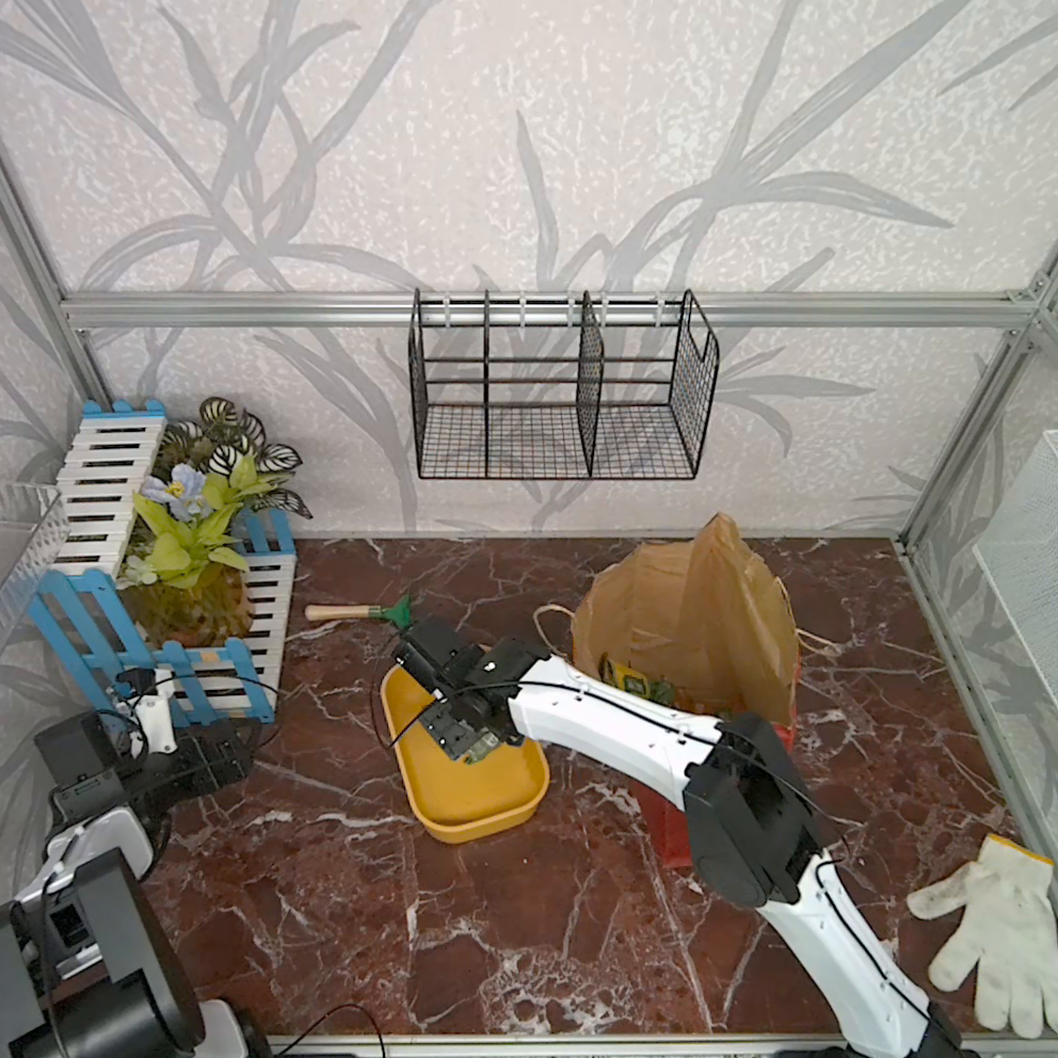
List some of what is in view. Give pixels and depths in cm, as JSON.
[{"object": "black wire basket", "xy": [499, 386], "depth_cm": 107.5}, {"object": "small green rake", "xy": [402, 614], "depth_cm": 116.1}, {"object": "potted artificial plant", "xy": [192, 580], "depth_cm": 92.3}]
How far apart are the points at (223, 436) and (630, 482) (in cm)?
59.6
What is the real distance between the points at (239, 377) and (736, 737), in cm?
81.6
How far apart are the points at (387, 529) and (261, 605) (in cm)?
24.2
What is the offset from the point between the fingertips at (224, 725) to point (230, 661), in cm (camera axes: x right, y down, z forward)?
0.0, -7.2, 2.1
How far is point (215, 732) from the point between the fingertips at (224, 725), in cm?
9.3
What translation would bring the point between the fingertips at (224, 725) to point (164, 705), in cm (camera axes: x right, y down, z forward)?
-3.0, -3.5, -9.0
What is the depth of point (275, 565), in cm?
119.1
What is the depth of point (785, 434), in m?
1.144
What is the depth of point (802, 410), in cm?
111.3
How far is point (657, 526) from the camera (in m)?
1.269
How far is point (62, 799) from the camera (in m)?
0.691
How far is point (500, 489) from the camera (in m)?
1.214
